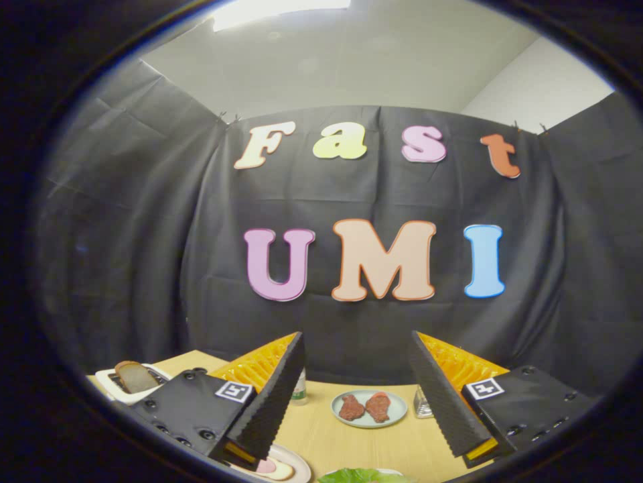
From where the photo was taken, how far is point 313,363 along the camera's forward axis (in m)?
0.707

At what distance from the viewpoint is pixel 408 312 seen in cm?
65.7

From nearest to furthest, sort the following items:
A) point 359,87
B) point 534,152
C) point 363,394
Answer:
point 363,394 < point 534,152 < point 359,87

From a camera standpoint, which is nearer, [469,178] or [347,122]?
[469,178]

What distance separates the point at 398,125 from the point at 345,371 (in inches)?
47.26

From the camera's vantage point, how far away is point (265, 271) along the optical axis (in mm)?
809

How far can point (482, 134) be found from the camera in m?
0.727

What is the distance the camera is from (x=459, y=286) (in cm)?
63.3

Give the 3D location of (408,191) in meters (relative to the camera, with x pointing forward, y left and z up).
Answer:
(0.748, -0.316, 0.217)

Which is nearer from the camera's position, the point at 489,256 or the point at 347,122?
the point at 489,256

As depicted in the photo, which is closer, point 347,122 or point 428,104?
point 347,122

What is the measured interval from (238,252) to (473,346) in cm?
99.6

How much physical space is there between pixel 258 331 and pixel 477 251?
0.896 m

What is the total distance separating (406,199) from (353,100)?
143.0 cm

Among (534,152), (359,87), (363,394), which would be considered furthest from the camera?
(359,87)

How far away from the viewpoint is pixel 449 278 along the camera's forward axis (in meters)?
0.648

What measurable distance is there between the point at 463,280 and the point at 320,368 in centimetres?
64.9

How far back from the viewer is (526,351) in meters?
0.475

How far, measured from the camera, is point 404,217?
73.0 centimetres

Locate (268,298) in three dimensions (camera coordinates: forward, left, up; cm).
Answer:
(78.3, 20.3, -23.7)

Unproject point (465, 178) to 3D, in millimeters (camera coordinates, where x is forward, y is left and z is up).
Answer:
(704, -555, 298)

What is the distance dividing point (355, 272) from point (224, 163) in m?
0.884

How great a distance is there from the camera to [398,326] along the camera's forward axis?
656 millimetres
